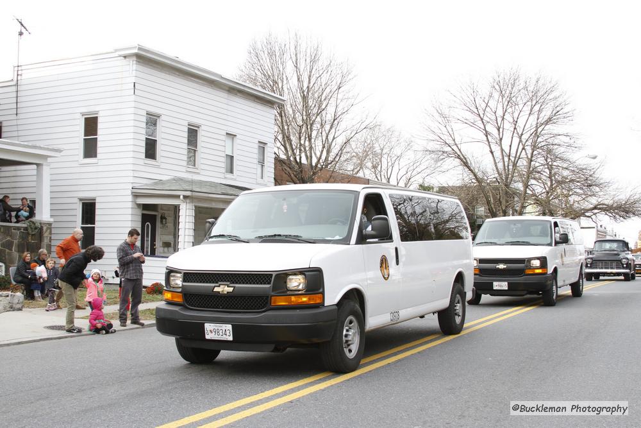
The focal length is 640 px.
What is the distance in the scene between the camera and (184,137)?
2223 cm

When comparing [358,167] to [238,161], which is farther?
[358,167]

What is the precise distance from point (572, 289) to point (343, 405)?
14.3 metres

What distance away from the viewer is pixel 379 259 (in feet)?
25.1

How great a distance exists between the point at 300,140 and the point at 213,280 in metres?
27.8

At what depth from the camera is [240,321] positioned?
6.40 metres

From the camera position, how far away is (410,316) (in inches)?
335

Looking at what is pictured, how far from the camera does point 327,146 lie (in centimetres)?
3419

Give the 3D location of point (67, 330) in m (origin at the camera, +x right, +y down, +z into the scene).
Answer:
(-4.30, 1.98, 10.95)

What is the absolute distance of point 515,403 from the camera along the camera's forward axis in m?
5.82

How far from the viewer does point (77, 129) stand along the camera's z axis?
21.2 m

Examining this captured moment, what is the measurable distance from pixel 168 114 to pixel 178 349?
15244 millimetres

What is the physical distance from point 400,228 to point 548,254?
302 inches

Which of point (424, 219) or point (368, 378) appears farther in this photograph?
point (424, 219)

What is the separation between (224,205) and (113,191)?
3.58m

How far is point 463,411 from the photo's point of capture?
5508mm

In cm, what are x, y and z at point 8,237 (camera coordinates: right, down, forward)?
(-862, 64, 1778)

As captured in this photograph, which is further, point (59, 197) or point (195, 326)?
point (59, 197)

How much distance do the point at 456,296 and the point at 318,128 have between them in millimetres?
24635

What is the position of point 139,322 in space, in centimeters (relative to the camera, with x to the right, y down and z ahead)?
(-337, 202, 1198)

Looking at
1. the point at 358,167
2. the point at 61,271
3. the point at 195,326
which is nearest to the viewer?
the point at 195,326

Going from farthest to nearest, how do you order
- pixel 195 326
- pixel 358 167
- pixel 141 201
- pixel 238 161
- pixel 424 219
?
pixel 358 167
pixel 238 161
pixel 141 201
pixel 424 219
pixel 195 326

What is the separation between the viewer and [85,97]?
21.1 meters
